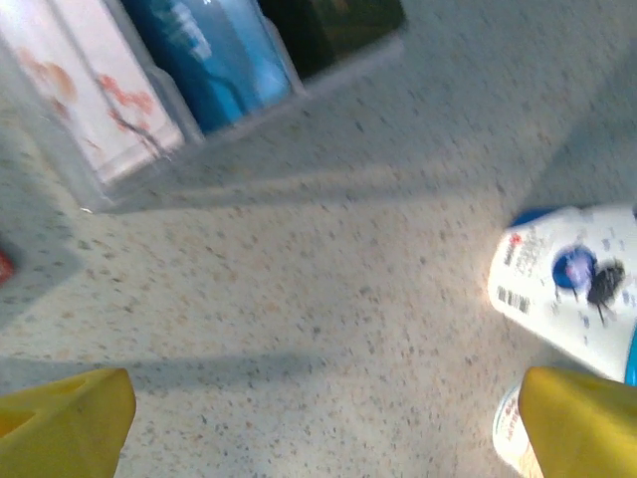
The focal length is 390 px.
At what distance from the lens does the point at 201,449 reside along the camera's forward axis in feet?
0.62

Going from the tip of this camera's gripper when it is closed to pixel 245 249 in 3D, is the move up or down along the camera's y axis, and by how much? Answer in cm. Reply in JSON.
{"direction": "up", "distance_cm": 3.2}

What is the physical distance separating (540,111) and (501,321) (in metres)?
0.12

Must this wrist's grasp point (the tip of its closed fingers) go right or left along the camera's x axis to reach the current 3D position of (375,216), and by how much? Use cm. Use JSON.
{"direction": "right", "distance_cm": 2.7}

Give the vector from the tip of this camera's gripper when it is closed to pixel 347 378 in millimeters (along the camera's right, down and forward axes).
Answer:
(13, 38, 114)

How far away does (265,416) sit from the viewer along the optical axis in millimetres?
196

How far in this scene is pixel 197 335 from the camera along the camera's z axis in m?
0.18

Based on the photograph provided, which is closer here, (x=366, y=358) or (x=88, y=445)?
(x=88, y=445)

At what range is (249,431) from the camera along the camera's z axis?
0.20 meters

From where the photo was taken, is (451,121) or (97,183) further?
(451,121)

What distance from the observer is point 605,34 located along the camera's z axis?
0.726ft

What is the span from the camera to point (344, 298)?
19.8 centimetres

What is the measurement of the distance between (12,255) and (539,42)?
0.27 m

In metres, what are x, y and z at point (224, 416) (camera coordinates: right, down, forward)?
(-0.047, 0.085, 0.189)

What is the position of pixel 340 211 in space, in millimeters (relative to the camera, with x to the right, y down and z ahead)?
(10, -15, 189)

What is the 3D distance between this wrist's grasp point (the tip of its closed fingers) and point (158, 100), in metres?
0.09

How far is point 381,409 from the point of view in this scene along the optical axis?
0.22 metres

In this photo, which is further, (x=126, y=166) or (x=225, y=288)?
(x=225, y=288)

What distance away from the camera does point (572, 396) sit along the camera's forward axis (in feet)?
0.24

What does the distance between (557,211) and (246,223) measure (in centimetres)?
15.9

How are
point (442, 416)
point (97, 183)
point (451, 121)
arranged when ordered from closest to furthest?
1. point (97, 183)
2. point (451, 121)
3. point (442, 416)

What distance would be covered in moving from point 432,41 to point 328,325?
0.15 meters

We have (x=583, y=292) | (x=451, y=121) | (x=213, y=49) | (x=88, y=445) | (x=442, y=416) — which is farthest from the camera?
(x=442, y=416)

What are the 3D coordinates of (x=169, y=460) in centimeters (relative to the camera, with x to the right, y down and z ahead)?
(-7.2, 10.4, 18.4)

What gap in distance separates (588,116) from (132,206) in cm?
25.3

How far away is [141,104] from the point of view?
117mm
